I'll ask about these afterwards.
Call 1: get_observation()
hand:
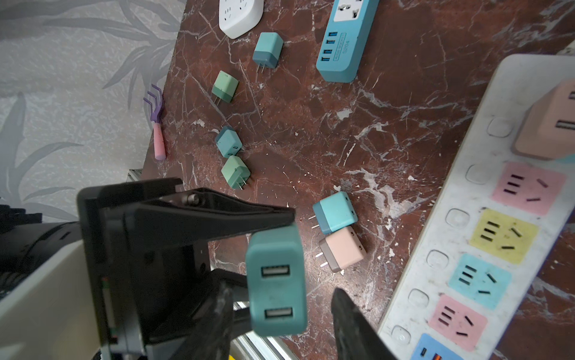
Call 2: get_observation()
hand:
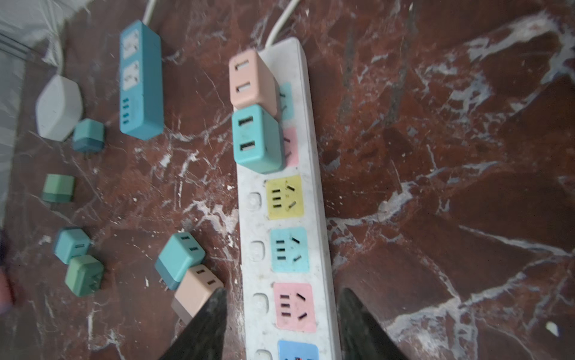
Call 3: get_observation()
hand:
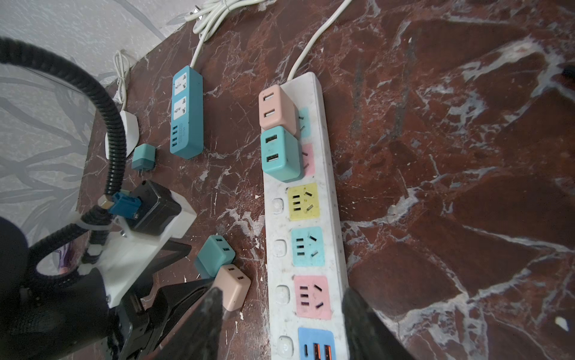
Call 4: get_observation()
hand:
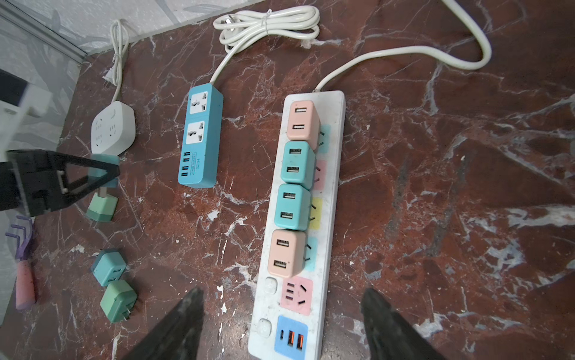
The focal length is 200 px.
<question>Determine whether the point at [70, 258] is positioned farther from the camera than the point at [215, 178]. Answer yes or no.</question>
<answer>yes</answer>
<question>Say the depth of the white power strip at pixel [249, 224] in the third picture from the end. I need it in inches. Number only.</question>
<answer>7.5</answer>
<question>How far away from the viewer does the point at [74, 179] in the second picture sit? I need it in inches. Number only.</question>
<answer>14.9</answer>
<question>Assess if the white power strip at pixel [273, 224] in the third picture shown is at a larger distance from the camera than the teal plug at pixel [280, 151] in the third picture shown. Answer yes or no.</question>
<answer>yes</answer>
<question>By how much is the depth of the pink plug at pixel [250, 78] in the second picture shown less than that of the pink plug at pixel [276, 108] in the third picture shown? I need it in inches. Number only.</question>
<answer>1.7</answer>
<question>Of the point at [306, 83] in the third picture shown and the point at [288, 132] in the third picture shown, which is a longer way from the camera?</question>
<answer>point at [306, 83] in the third picture shown</answer>
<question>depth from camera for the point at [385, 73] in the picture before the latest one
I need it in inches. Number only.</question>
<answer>8.9</answer>
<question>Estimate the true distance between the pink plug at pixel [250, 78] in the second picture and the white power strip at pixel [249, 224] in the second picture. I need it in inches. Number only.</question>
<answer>4.6</answer>
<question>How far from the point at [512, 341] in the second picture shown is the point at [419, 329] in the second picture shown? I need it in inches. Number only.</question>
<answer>2.1</answer>
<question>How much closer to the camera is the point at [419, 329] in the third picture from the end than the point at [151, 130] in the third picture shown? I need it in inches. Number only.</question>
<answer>12.1</answer>
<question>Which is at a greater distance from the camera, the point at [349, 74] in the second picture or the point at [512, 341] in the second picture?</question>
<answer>point at [349, 74] in the second picture</answer>
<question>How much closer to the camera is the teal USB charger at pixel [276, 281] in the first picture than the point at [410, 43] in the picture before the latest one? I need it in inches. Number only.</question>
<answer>5.2</answer>
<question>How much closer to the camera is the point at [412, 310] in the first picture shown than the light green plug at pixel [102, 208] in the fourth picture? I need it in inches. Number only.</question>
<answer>7.0</answer>
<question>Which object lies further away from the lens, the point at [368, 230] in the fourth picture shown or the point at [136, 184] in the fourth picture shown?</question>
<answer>point at [136, 184] in the fourth picture shown</answer>
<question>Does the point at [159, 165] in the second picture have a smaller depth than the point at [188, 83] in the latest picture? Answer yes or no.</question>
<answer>yes</answer>
